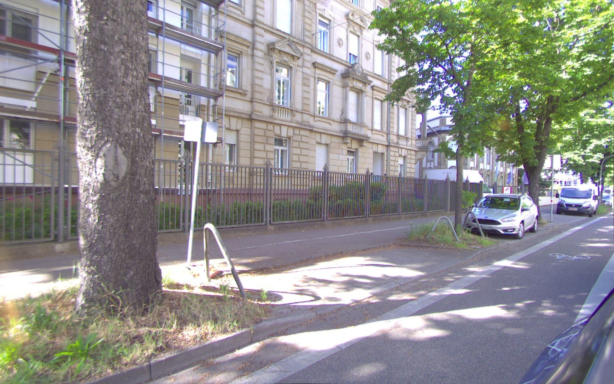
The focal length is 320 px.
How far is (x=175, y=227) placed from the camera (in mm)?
8246

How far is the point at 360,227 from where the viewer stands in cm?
1140

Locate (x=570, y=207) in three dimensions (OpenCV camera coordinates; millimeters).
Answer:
(19402, 1330, 23049)

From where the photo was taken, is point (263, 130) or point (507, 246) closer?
point (507, 246)

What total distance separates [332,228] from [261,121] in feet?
25.8

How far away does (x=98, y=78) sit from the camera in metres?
2.95

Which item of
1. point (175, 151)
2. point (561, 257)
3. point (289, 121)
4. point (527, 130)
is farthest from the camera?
point (527, 130)

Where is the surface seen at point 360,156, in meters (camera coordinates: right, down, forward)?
(4.07, -2.11, 22.24)

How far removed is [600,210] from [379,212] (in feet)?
73.9

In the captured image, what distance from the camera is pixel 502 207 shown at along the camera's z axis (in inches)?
443

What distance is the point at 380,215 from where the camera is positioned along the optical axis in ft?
45.0

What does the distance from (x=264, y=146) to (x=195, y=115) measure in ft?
12.4

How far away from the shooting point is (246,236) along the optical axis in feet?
28.8

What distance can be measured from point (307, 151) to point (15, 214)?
13868mm

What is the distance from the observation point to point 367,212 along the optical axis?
1317 centimetres

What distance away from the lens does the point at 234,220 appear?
9.32 metres

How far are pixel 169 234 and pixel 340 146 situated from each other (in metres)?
14.8

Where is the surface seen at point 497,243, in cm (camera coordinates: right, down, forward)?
(547, 149, 894)

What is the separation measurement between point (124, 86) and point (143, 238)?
5.07 meters

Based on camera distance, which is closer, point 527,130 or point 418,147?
point 527,130

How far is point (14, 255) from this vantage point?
5.79 meters

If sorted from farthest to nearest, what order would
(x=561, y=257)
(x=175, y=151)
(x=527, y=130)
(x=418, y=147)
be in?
(x=418, y=147), (x=527, y=130), (x=175, y=151), (x=561, y=257)

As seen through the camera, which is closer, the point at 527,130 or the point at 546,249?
the point at 546,249
